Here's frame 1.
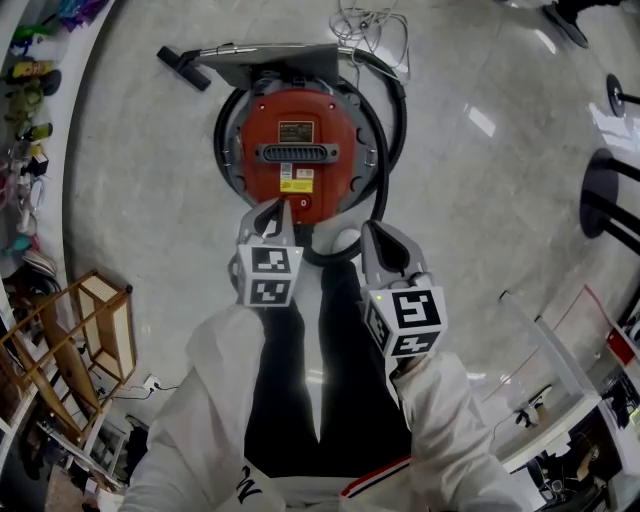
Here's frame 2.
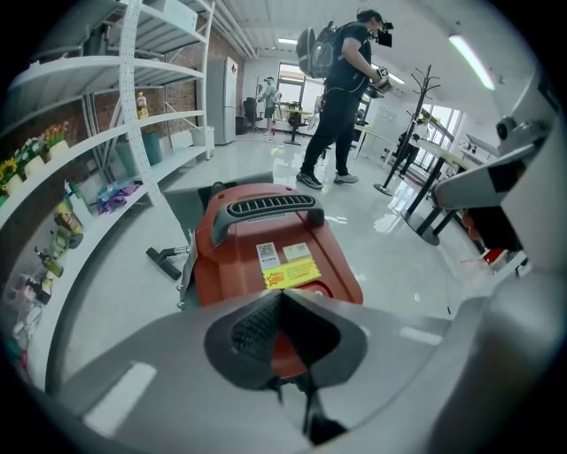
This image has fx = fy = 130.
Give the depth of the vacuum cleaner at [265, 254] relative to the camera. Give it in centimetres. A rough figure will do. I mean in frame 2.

14 cm

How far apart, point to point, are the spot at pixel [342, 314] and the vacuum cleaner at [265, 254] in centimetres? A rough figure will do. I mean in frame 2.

9 cm

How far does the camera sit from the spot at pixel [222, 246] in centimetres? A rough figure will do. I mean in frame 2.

13 cm

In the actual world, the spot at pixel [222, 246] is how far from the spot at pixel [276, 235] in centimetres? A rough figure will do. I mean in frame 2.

6 cm

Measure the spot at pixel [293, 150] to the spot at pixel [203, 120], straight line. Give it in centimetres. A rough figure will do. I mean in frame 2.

158 cm

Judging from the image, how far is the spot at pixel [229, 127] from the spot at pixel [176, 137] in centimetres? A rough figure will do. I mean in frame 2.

97 cm

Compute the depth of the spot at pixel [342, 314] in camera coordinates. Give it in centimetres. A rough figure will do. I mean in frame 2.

6 cm

